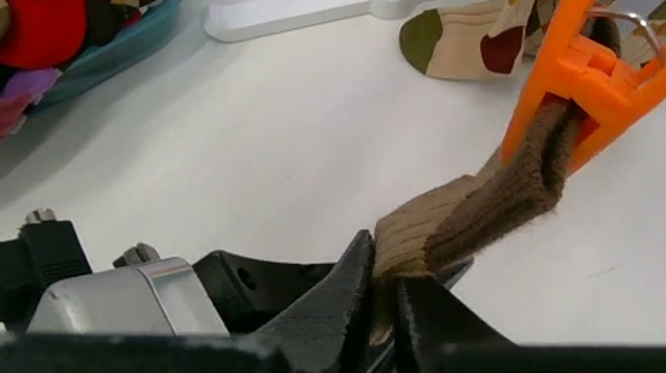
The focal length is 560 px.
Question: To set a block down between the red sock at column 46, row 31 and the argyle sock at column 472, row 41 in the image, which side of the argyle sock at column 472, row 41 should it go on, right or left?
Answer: Left

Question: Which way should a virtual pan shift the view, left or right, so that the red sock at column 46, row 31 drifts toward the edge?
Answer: Right

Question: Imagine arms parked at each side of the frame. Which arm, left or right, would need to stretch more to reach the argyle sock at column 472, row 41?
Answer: Left

